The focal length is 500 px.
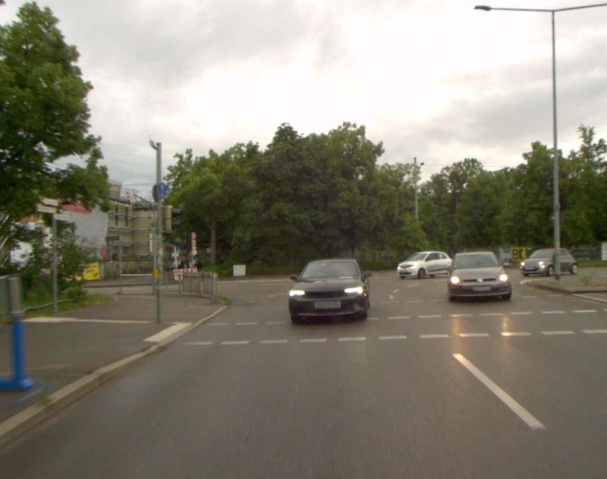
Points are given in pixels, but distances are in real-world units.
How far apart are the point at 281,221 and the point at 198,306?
29654 mm

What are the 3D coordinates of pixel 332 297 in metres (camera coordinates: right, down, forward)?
(0.66, 1.25, 10.68)

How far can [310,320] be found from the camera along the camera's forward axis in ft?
35.0

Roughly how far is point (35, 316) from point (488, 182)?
216ft

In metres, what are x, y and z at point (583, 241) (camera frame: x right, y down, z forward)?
(26.55, 0.20, 44.96)

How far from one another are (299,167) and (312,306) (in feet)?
117

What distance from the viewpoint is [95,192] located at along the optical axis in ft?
61.2

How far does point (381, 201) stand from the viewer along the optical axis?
4662 cm

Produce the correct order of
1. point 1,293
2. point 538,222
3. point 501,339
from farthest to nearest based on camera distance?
1. point 538,222
2. point 501,339
3. point 1,293

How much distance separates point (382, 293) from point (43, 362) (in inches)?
533

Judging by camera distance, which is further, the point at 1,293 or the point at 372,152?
the point at 372,152

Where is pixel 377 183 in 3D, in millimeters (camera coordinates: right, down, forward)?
(7037, -5146, 46045)

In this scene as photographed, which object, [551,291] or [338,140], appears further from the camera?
[338,140]

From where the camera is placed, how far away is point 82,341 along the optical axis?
32.1 feet

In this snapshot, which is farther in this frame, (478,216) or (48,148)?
(478,216)

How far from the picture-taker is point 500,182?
66.1 meters

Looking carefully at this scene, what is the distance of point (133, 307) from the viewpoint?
663 inches

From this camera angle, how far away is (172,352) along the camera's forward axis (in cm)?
907

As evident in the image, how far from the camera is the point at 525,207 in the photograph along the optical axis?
161ft

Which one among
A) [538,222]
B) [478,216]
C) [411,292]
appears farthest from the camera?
[478,216]

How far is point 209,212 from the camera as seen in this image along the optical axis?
54142mm

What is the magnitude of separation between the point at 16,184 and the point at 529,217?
43.7 m

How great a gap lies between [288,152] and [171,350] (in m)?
38.0
